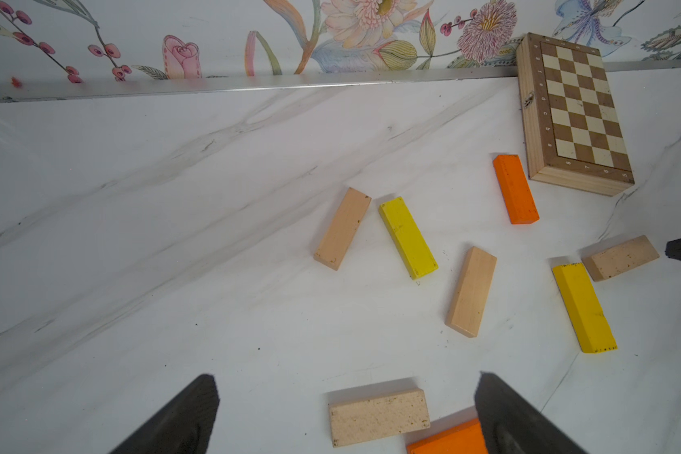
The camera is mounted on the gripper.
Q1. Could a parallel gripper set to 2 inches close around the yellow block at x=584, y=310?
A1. Yes

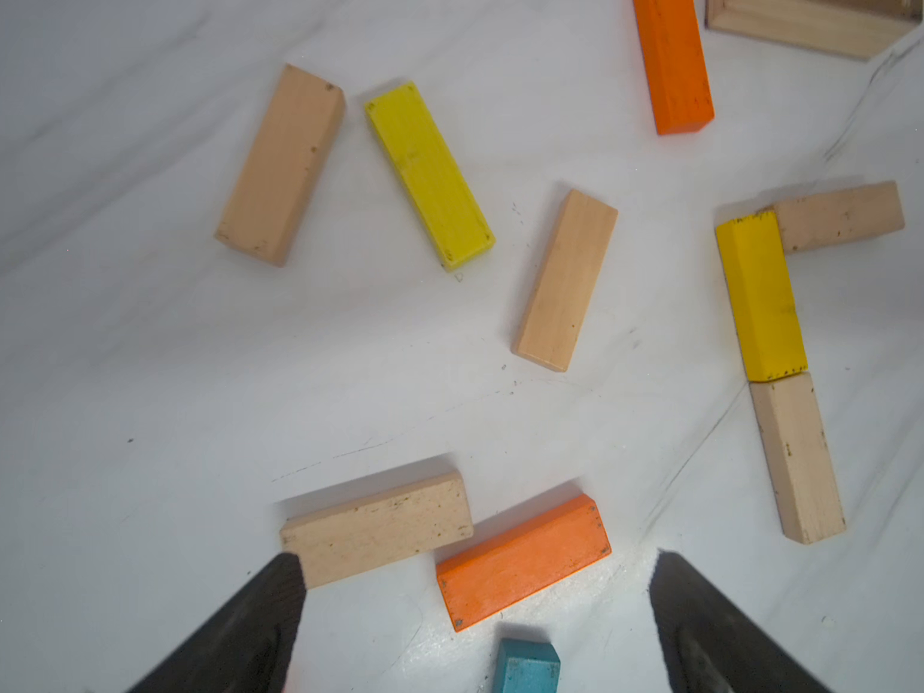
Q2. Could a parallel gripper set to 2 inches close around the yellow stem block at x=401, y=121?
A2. Yes

